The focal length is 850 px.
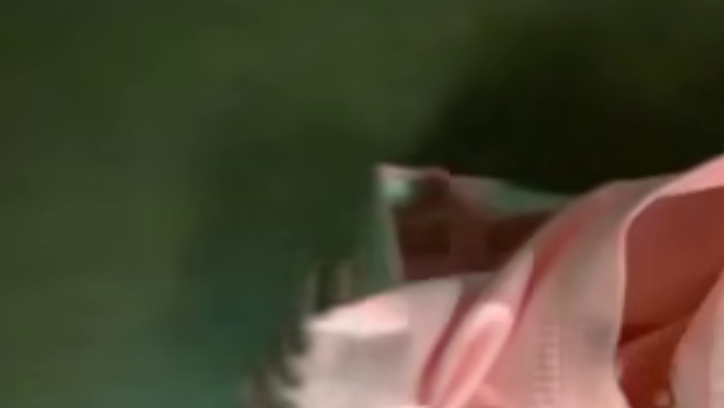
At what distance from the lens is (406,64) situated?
0.217 m

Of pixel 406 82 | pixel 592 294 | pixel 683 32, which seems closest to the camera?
pixel 592 294

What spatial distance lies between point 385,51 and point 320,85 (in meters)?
0.019

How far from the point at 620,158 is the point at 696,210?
37 mm

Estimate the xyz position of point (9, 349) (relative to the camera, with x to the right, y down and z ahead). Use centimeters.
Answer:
(-9.7, 4.2, 25.8)

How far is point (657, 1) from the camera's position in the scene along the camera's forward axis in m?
0.197

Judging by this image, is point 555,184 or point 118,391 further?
point 118,391

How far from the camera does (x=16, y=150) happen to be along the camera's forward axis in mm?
251

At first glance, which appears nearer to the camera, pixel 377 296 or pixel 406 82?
pixel 377 296

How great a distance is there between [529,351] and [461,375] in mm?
15

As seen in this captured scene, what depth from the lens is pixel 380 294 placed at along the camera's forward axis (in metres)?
0.175

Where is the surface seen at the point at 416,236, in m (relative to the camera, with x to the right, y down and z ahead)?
(0.013, 0.008, 0.203)

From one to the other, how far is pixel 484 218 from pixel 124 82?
10.2 centimetres

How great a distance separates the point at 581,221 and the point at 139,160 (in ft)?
0.412

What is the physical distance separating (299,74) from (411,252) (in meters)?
0.056

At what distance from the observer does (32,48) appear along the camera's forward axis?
0.809 feet

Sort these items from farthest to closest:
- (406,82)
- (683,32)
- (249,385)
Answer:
(249,385) > (406,82) > (683,32)

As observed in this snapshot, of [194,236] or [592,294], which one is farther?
[194,236]

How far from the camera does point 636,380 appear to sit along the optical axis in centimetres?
16.8

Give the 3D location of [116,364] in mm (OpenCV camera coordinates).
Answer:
(-66, 45, 249)

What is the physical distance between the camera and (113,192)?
244mm

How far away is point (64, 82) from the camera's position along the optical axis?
245mm

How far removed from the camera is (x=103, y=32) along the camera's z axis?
9.45 inches
